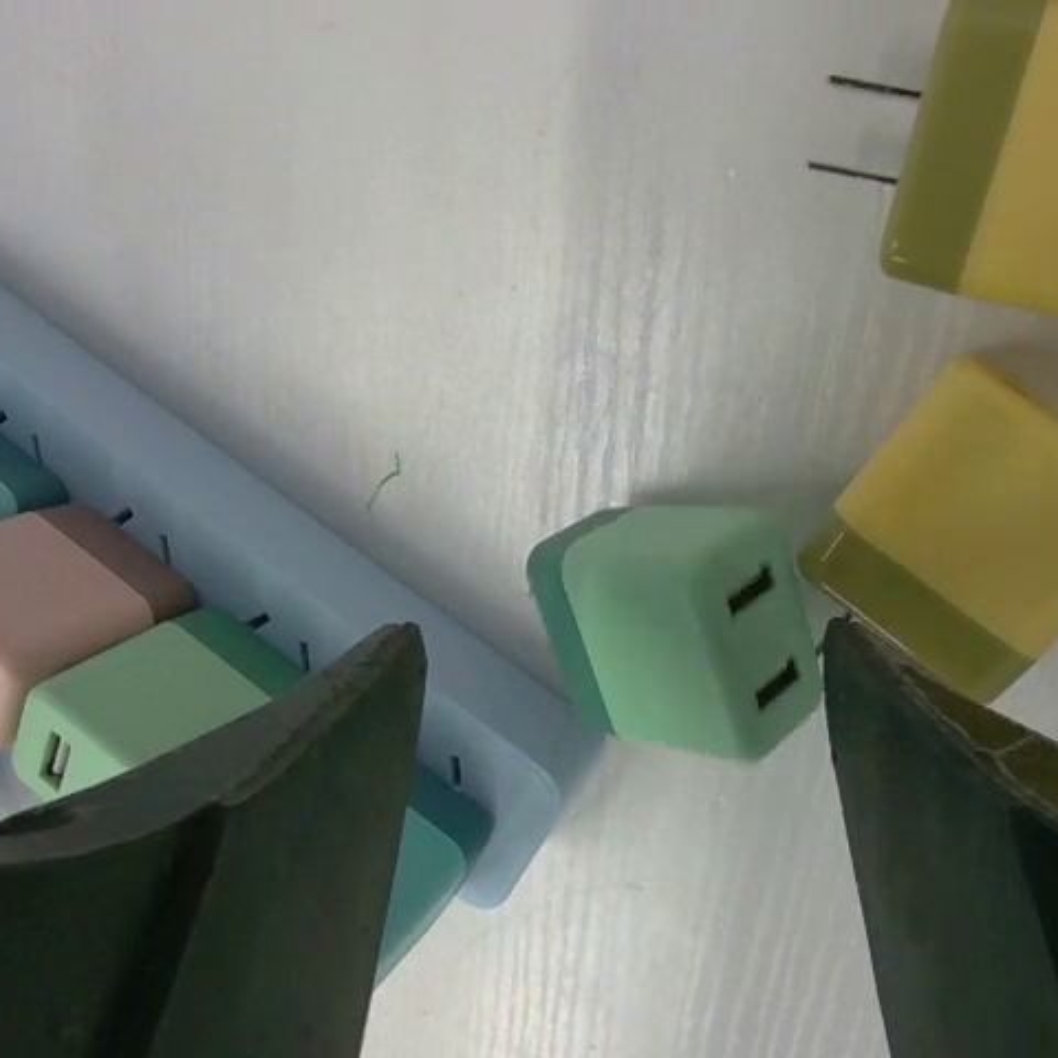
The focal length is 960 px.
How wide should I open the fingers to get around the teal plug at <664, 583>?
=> 4.7 cm.
